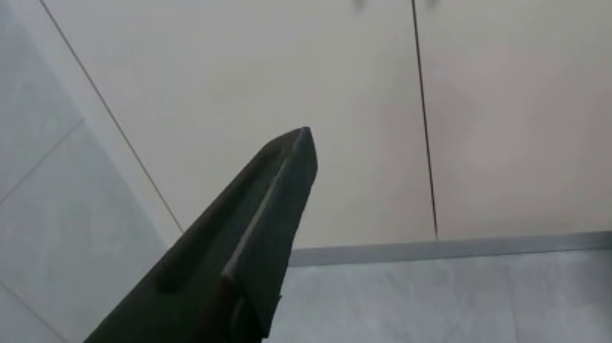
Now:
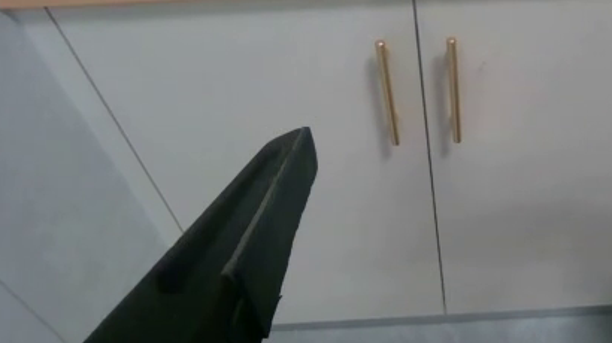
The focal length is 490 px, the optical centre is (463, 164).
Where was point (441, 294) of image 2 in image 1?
[431, 214]
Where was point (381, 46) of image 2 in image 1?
out of view
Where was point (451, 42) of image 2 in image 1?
out of view
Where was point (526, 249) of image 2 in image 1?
[532, 150]
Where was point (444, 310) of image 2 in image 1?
[435, 236]
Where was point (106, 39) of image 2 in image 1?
out of view
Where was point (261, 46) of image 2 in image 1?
out of view
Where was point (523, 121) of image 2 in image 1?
out of view
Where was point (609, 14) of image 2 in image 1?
out of view
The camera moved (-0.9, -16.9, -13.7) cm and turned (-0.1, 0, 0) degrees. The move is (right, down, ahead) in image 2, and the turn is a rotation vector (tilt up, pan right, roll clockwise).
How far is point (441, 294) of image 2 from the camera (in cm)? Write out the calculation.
Same point in image 1: (431, 214)
Lens distortion: small
Without the rotation = (431, 214) rotated by (0.1, 0, 0) degrees = (431, 213)
Shift in y = 213 - 294 = -81 px
Pixels from centre = 213 - 164 = 49 px
Depth = (focal length · move down - pixels from centre · move ahead) / shift = (490 · (-16.9) - 49 · (-13.7)) / (-81) = (-8281 - (-671.3)) / (-81) = -7609.7 / (-81) = 93.9 cm
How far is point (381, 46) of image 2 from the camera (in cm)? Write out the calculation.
Same point in image 1: out of view, so can't triangulate
Depth ≈ 53.8 cm
